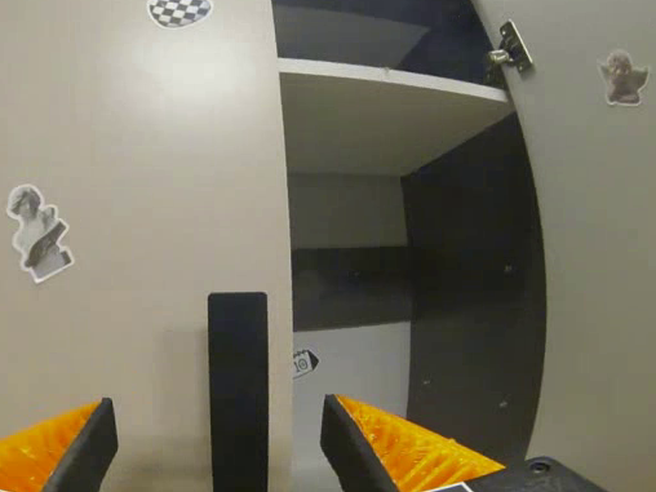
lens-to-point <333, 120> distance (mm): 368
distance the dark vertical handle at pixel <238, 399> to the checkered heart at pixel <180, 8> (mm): 288
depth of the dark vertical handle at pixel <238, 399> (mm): 185
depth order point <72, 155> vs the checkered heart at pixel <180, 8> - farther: checkered heart at pixel <180, 8>
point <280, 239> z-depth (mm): 233
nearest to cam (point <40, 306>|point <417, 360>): point <40, 306>
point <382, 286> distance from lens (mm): 567
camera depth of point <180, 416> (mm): 201
